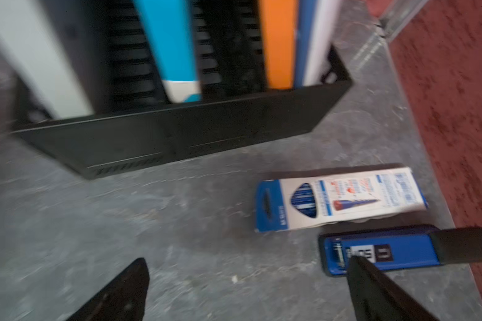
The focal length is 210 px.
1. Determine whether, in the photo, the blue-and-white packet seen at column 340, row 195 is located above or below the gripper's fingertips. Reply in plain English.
In the photo, the blue-and-white packet seen at column 340, row 195 is above the gripper's fingertips.
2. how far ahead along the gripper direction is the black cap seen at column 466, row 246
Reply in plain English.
Along the gripper's pointing direction, the black cap seen at column 466, row 246 lies ahead of the fingertips by 68 millimetres.
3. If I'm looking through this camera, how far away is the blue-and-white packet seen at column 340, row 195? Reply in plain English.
The blue-and-white packet seen at column 340, row 195 appears at a camera distance of 217 millimetres.
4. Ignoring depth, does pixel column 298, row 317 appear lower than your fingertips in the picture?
Yes.
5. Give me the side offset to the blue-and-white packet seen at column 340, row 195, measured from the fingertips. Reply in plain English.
The lateral move that lines the hand up with the blue-and-white packet seen at column 340, row 195 is 94 millimetres to the right.
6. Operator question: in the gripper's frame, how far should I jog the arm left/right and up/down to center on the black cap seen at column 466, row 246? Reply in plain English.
To center the black cap seen at column 466, row 246 on the tool axis, the gripper moves 191 millimetres to the right and 61 millimetres down.
